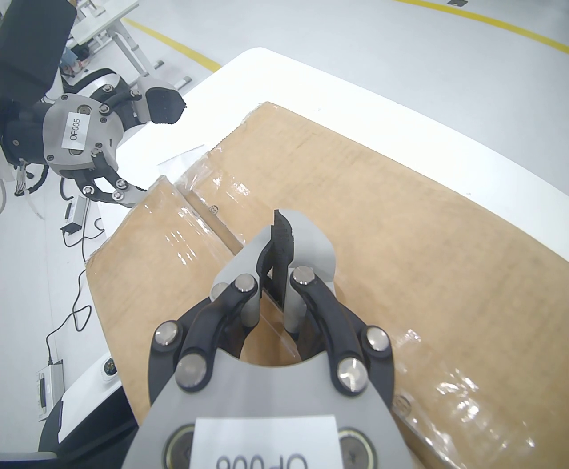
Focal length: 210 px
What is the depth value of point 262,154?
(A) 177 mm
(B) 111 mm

(A)

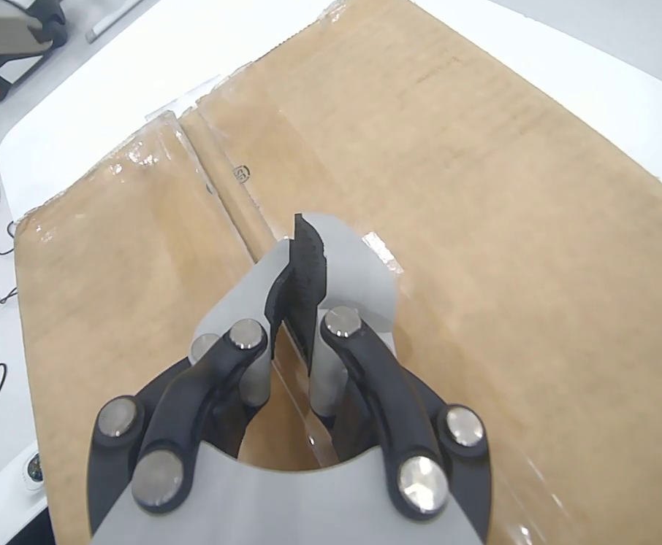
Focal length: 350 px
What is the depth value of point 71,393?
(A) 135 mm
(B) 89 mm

(A)

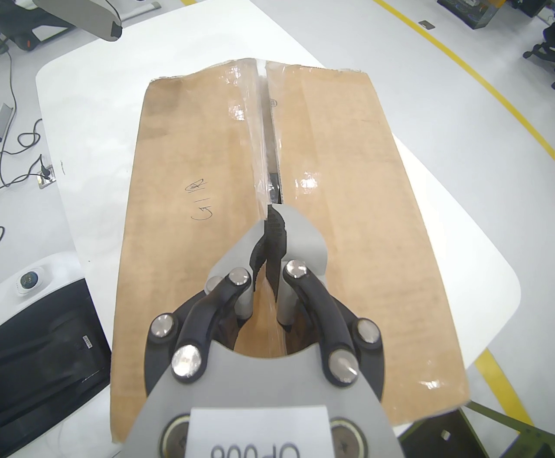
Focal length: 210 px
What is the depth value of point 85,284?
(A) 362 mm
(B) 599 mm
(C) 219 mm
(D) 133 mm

(B)

